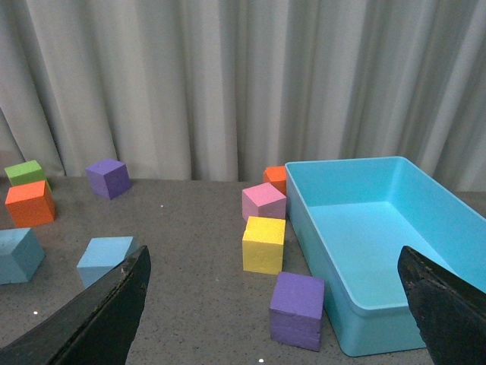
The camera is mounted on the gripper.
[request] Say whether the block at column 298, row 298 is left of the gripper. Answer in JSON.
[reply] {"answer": false}
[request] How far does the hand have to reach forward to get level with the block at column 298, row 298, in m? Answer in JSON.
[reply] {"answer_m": 0.161}
